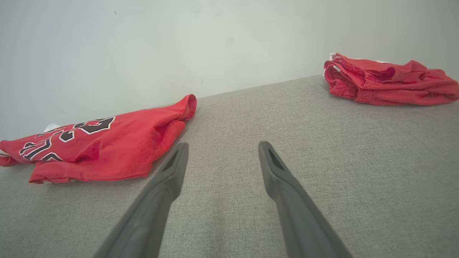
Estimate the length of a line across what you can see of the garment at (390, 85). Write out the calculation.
Physical size ≈ 5.7 cm
Opposite edges: (389, 105), (393, 64)
Apparent size = √((393 − 389)² + (105 − 64)²) = 41 px
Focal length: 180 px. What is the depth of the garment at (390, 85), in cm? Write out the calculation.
Distance from the camera = focal length × physical size / apparent size = 180 × 5.7 / 41 = 25.0 cm
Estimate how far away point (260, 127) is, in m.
0.267
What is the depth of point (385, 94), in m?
0.240
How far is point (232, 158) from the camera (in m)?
0.225
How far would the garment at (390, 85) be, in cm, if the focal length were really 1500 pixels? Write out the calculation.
Distance from the camera = focal length × physical size / apparent size = 1500 × 5.7 / 41 = 208.5 cm
